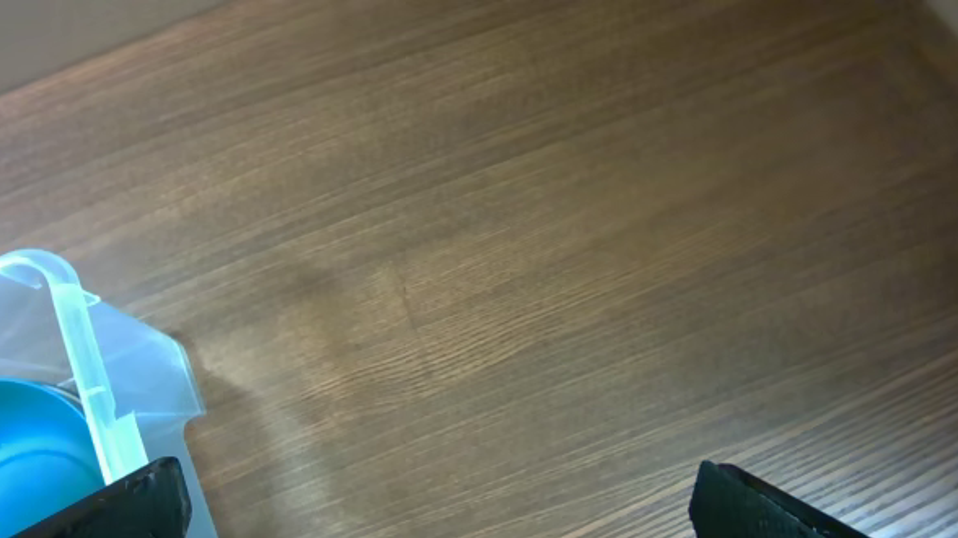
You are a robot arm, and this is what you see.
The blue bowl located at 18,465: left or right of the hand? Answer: left
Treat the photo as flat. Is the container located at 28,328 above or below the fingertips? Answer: above
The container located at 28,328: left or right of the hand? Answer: left
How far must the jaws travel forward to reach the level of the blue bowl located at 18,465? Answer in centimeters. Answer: approximately 20.0 cm
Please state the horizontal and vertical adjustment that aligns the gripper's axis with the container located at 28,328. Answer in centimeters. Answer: left by 25.4 cm, down by 7.8 cm
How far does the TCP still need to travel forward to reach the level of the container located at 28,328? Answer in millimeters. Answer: approximately 200 mm
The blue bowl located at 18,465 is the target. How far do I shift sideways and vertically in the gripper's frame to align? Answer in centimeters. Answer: left by 29.6 cm, down by 18.3 cm
